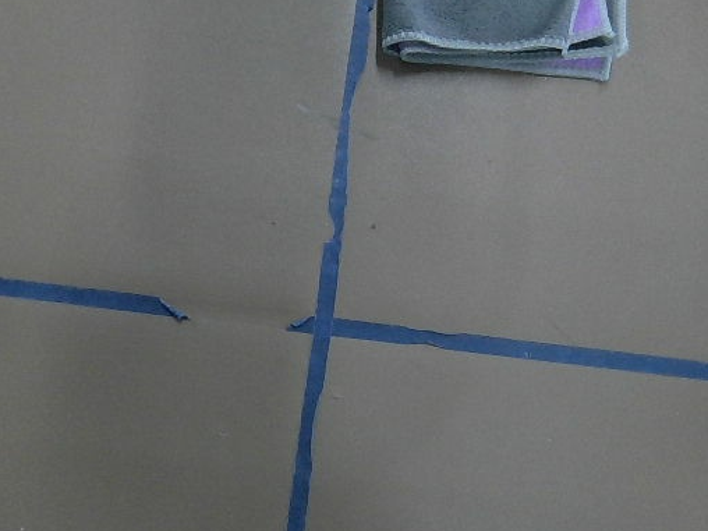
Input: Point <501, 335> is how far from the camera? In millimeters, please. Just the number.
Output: 353
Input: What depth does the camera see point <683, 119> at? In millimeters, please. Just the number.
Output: 362
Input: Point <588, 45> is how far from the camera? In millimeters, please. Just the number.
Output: 352
